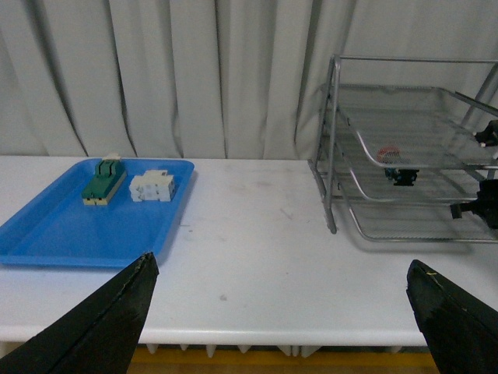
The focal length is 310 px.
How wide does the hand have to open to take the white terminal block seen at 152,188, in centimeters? 8.3 centimeters
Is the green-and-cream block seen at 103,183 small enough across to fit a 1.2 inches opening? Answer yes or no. No
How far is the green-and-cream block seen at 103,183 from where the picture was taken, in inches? 23.8 inches
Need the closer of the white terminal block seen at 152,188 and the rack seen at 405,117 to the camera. The white terminal block
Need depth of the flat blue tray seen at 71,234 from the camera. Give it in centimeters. 51.9 centimeters
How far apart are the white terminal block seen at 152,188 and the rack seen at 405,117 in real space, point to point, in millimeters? 562 millimeters
